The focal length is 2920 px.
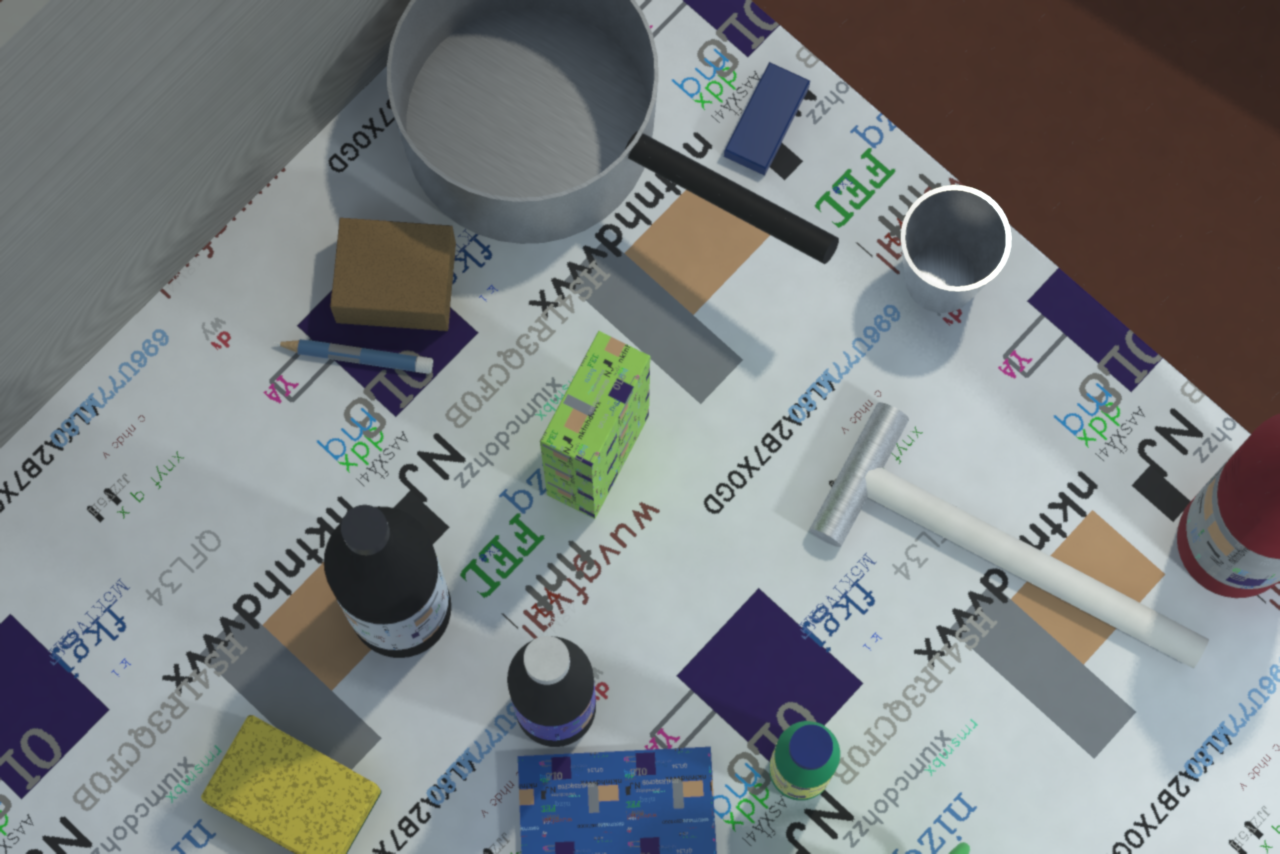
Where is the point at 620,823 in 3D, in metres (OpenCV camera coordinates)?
(-0.014, 0.288, 2.124)

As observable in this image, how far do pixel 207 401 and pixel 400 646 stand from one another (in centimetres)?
25.4

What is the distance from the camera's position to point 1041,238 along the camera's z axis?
3.188 meters

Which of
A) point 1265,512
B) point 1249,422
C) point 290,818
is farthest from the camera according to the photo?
point 1249,422

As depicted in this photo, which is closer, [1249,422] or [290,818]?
[290,818]

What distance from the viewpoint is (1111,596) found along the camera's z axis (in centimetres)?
214.9

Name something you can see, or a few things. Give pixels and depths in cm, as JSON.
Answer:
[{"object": "marker", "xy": [359, 355], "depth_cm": 220.3}]

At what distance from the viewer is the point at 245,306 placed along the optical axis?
2.224 meters

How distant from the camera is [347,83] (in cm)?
222.6

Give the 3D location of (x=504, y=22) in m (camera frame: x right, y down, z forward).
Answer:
(-0.105, -0.315, 2.273)

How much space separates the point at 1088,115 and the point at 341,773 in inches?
56.97

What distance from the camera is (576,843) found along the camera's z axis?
212.0 cm

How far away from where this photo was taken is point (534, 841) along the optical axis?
2.121m

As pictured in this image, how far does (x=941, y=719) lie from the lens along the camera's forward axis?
215.2 cm

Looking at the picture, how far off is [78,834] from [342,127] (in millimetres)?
572

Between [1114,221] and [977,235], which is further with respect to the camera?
[1114,221]

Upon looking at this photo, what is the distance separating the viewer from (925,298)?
86.00 inches

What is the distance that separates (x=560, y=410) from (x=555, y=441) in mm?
22
